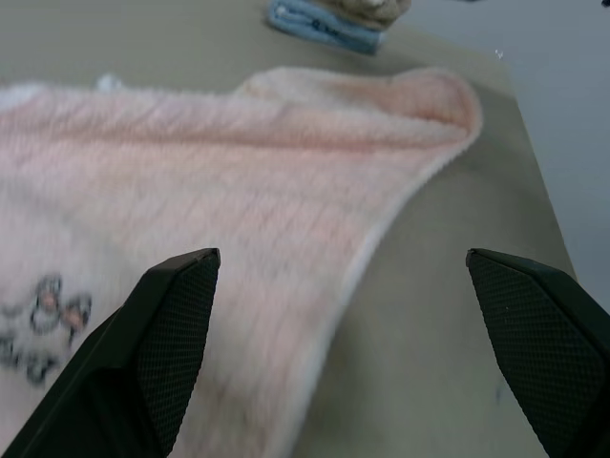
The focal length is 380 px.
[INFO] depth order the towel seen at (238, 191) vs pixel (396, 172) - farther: Pixel (396, 172).
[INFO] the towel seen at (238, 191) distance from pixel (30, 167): 4.4 inches.
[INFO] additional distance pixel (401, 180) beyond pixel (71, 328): 5.0 inches.
